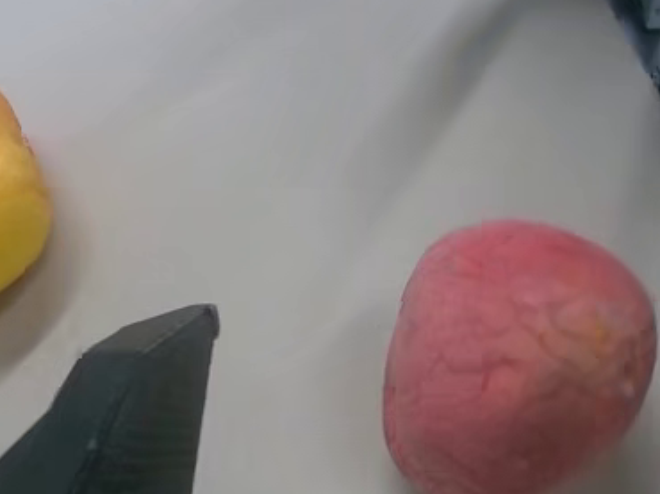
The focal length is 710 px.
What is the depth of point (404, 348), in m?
0.14
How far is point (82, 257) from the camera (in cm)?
22.8
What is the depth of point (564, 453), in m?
0.13
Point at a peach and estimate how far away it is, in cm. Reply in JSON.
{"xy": [518, 362], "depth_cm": 12.2}
